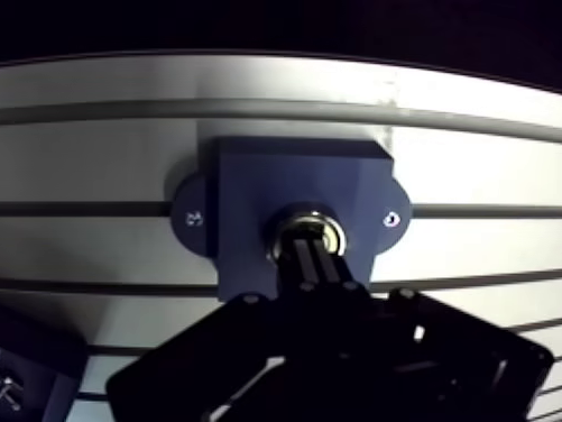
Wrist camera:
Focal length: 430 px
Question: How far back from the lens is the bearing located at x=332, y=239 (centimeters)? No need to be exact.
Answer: ~18 centimeters

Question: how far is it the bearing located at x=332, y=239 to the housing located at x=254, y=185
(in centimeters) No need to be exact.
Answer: ~4 centimeters

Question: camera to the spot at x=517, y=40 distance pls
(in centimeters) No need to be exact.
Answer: ~19 centimeters

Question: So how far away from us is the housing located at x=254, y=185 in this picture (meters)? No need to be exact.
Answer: ~0.18 meters

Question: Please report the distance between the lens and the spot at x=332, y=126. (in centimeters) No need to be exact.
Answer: ~19 centimeters

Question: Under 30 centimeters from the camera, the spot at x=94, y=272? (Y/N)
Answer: Y

